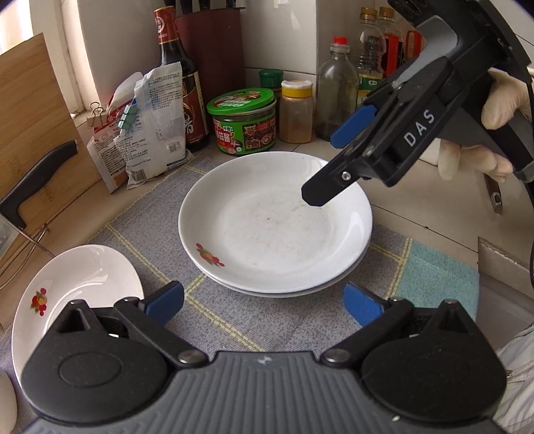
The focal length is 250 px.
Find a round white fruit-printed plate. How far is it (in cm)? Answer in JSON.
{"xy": [274, 224], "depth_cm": 25.6}
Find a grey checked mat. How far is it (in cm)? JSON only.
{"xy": [160, 214], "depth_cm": 28.3}
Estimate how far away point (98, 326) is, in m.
0.065
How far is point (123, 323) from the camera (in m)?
0.076
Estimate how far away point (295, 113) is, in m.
0.349
